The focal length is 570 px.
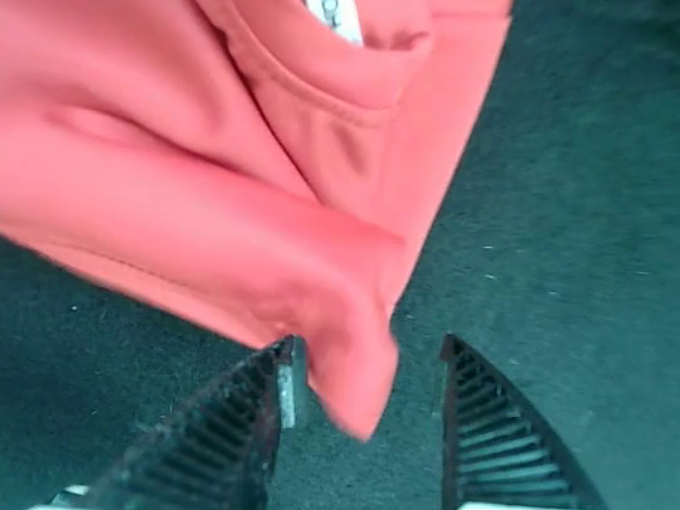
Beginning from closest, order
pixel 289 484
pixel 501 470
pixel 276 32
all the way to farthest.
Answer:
pixel 501 470 → pixel 276 32 → pixel 289 484

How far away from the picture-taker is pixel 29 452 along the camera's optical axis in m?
0.199

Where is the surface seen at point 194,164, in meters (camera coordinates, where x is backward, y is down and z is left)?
(-0.155, -0.025, 0.039)

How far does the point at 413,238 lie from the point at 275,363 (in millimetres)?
68

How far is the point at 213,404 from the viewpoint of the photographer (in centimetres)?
10.5

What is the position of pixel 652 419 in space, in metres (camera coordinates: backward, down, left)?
(-0.199, 0.059, -0.111)

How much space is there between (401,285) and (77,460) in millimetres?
131

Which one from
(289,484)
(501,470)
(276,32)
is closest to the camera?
(501,470)

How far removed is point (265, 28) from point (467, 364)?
9.6 centimetres

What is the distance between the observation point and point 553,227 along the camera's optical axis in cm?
17.4

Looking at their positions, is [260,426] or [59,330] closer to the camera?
[260,426]

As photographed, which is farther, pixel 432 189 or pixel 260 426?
pixel 432 189

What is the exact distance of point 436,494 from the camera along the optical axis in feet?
0.682

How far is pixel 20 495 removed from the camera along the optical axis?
205mm

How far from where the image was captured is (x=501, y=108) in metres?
0.162

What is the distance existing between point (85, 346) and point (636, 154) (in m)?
0.181

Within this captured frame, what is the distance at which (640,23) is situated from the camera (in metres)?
0.154

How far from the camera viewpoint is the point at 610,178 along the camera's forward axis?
16.9cm

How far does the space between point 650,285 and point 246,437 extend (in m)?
0.144

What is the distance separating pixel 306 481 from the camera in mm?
206

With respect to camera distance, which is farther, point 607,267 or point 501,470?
point 607,267

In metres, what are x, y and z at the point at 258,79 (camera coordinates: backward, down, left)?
(-0.153, -0.047, 0.022)

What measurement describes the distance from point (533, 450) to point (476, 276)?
93 millimetres
